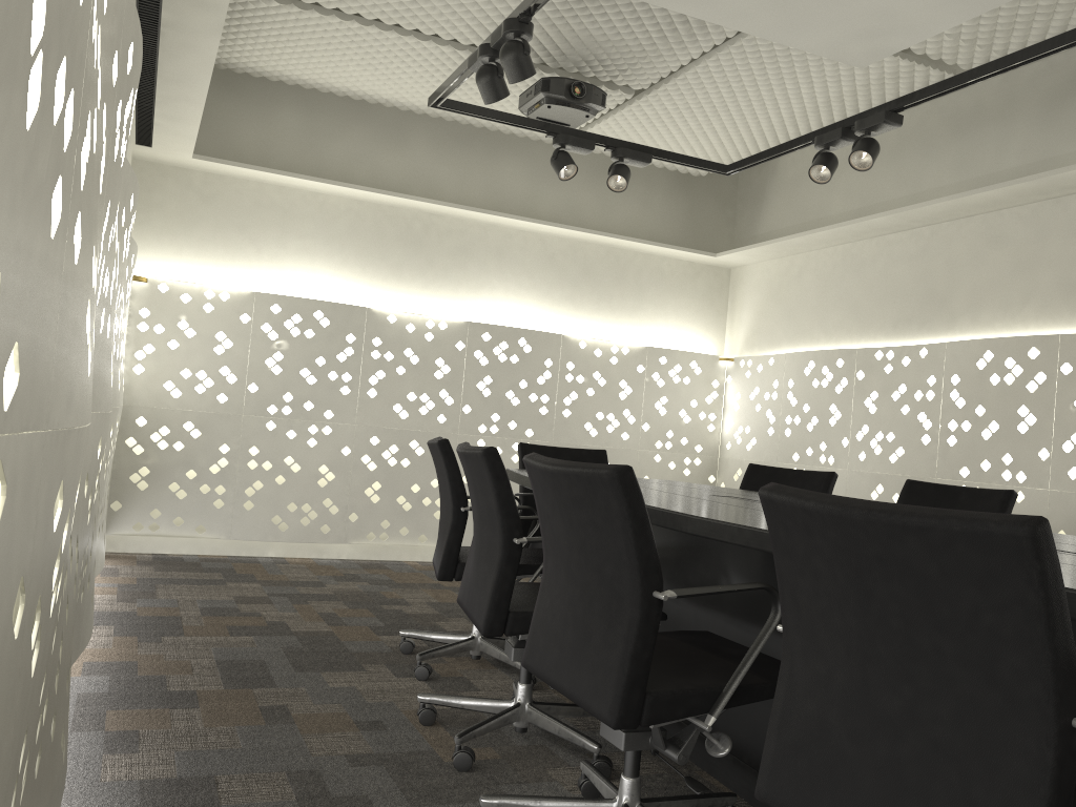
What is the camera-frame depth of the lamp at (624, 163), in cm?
407.9
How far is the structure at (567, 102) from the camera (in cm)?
429.9
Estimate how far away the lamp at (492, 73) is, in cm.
313.7
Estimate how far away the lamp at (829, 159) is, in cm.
364.3
